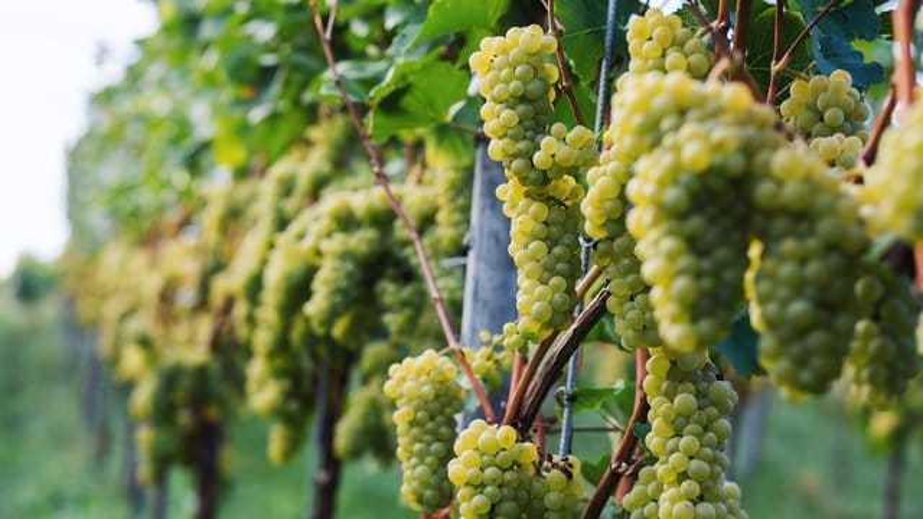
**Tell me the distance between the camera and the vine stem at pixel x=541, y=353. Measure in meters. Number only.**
0.868

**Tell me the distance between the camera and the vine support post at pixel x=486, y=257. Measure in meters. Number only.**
1.089

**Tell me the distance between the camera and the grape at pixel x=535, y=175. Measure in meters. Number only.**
0.777

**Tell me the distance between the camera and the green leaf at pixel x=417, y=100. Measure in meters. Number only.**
1.135

